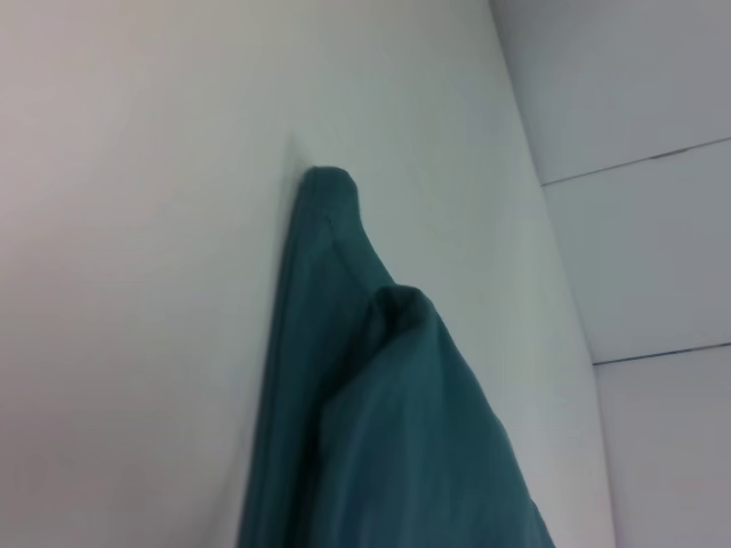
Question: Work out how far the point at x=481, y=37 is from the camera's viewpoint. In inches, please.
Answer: About 29.0 in from the camera.

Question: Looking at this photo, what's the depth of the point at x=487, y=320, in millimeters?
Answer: Estimated at 483 mm.

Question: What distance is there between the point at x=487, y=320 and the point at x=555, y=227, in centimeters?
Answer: Around 60.0 cm.

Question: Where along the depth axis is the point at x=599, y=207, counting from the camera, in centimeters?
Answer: Somewhere near 100.7 cm.

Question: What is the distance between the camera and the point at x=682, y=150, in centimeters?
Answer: Around 93.1 cm.

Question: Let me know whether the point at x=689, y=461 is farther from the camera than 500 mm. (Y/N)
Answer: Y

